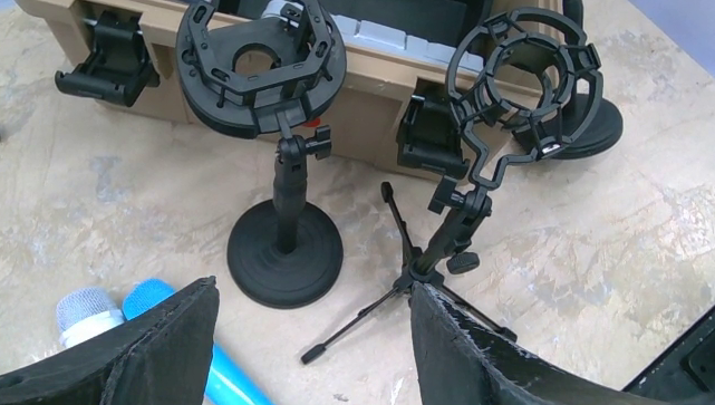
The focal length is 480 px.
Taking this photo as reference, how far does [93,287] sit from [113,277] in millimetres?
18

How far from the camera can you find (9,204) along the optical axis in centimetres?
43.7

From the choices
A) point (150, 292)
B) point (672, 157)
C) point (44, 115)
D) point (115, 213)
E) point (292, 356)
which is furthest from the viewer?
point (672, 157)

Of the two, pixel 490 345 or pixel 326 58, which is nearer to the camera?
pixel 490 345

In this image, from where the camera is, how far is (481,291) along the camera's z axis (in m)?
0.478

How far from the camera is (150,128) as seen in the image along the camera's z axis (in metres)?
0.497

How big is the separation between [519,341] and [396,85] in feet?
0.899

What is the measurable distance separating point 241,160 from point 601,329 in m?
0.403

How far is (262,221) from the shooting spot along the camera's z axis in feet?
1.492

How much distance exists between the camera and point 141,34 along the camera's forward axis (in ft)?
1.173

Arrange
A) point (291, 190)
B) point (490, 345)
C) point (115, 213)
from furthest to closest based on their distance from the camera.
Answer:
point (115, 213) → point (291, 190) → point (490, 345)

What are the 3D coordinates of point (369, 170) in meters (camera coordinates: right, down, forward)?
(0.013, -0.034, 0.518)

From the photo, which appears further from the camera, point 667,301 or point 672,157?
point 672,157

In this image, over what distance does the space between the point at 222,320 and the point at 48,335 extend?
0.476ft

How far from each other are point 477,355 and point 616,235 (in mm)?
518

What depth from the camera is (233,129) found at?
292mm

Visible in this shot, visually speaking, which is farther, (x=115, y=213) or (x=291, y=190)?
(x=115, y=213)

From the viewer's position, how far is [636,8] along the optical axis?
0.723m

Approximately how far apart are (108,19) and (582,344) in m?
0.506

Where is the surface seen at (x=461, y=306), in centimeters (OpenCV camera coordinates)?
(9.0, 9.1, 42.1)

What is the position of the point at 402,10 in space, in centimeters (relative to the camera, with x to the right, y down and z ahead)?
(4.9, -21.2, 53.5)

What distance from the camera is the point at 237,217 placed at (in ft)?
1.540

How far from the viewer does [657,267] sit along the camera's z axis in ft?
1.722
